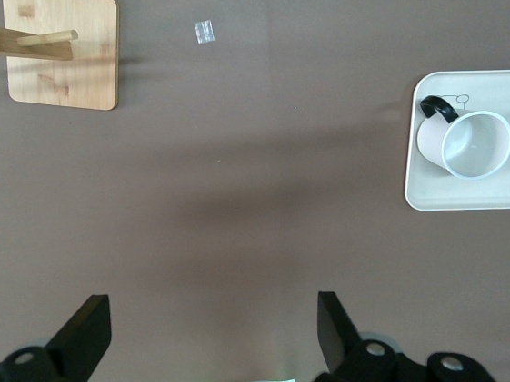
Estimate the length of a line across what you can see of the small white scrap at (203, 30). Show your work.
Real size ≈ 3.2 cm
Edges: (202, 21), (206, 43)
Apparent size = √((206 − 202)² + (43 − 21)²) = 22 px
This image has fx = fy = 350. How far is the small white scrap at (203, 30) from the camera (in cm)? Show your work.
Distance from the camera = focal length × real size / apparent size = 350 × 3.2 / 22 = 50.9 cm
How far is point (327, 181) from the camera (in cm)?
56.7
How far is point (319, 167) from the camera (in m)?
0.562
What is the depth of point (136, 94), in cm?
53.5
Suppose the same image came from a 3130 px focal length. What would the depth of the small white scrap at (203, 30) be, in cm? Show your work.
Distance from the camera = focal length × real size / apparent size = 3130 × 3.2 / 22 = 455.3 cm
